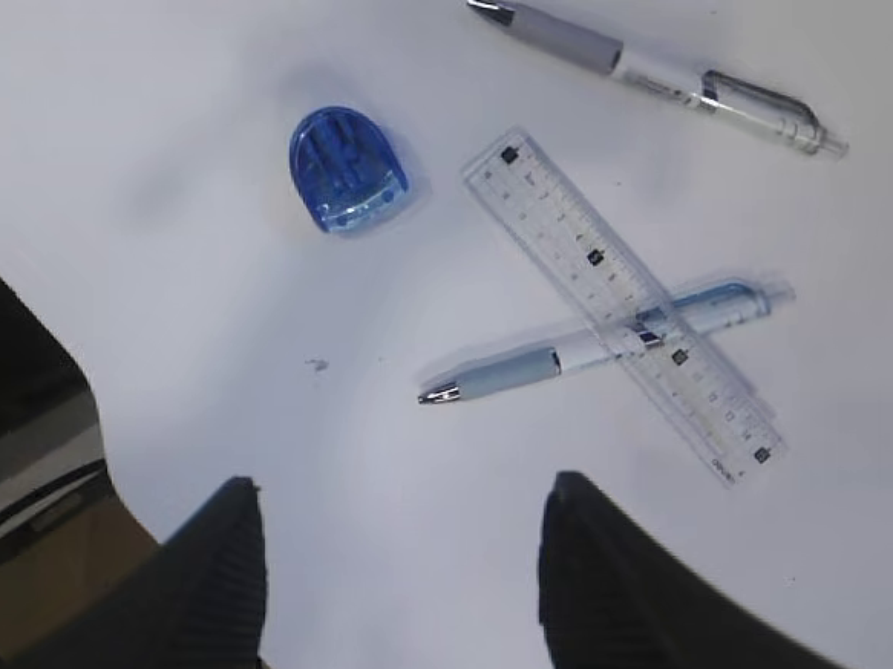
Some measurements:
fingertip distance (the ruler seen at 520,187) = 18 cm
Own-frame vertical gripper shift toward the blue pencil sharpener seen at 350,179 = Up
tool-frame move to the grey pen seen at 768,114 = Right: 14 cm, up: 3 cm and forward: 18 cm
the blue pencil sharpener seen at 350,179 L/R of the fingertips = Left
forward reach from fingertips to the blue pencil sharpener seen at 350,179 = 16 cm
